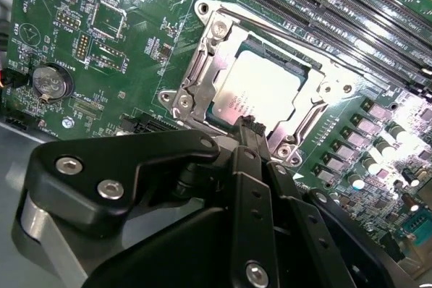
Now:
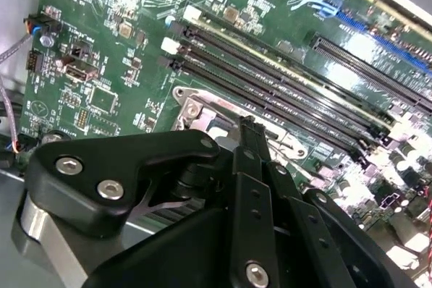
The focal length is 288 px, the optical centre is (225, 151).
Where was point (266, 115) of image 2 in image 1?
[308, 38]
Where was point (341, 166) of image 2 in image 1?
[394, 106]
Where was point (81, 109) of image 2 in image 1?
[81, 34]
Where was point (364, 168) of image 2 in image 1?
[429, 102]
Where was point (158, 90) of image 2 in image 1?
[176, 6]
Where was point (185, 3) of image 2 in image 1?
out of view
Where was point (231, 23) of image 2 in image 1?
out of view
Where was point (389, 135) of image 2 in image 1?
out of view
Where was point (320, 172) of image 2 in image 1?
[370, 112]
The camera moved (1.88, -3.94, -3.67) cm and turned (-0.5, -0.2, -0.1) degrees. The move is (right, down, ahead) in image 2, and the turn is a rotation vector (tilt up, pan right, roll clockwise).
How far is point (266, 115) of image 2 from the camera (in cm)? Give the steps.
Match in image 1: (308, 38)
Lens distortion: small
With the camera's turn undone = (308, 38) rotated by (0.5, 0.2, 0.1) degrees = (310, 35)
Shift in y = 35 - 115 = -80 px
Pixels from centre = 35 - 151 = -116 px
Depth = (focal length · move down - pixels from centre · move ahead) / shift = (288 · (-3.94) - (-116) · (-3.67)) / (-80) = (-1134.72 - 425.72) / (-80) = -1560.44 / (-80) = 19.5 cm
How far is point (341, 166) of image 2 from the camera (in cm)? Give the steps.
Match in image 1: (394, 106)
Lens distortion: small
With the camera's turn undone = (394, 106) rotated by (0.5, 0.2, 0.1) degrees = (396, 104)
Shift in y = 104 - 166 = -62 px
Pixels from centre = 104 - 151 = -47 px
Depth = (focal length · move down - pixels from centre · move ahead) / shift = (288 · (-3.94) - (-47) · (-3.67)) / (-62) = (-1134.72 - 172.49) / (-62) = -1307.21 / (-62) = 21.1 cm
